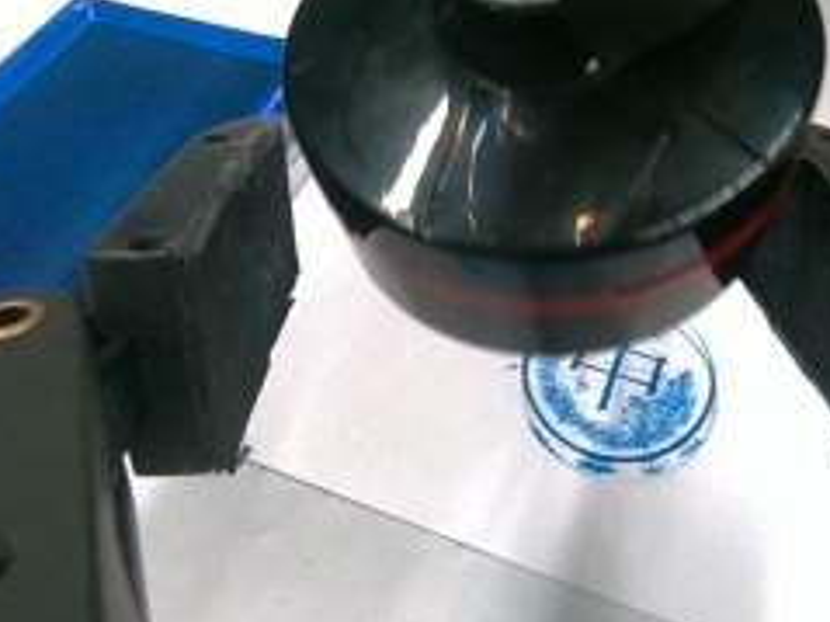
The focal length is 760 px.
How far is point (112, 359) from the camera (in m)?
0.07
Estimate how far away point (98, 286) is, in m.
0.07
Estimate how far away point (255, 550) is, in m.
0.14
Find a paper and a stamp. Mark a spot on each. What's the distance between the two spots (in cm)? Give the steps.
Paper: at (786, 540), depth ≈ 13.5 cm
Stamp: at (619, 401), depth ≈ 15.3 cm
Gap across the image ≈ 3.4 cm
Depth gap = 15.3 - 13.5 = 1.8 cm
Distance = sqrt(gap across the image^2 + depth gap^2) = sqrt(3.4^2 + 1.8^2) = 3.8 cm
